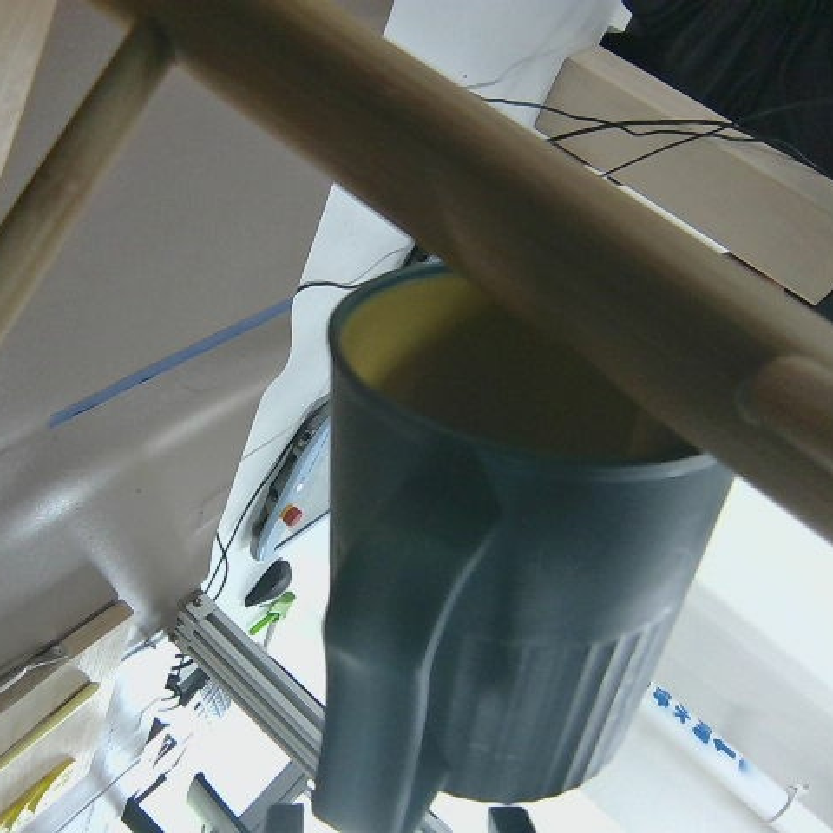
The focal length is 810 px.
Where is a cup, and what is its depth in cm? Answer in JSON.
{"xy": [521, 521], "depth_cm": 13.2}
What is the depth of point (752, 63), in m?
1.091
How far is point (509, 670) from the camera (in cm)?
14.7
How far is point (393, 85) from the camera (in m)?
0.127
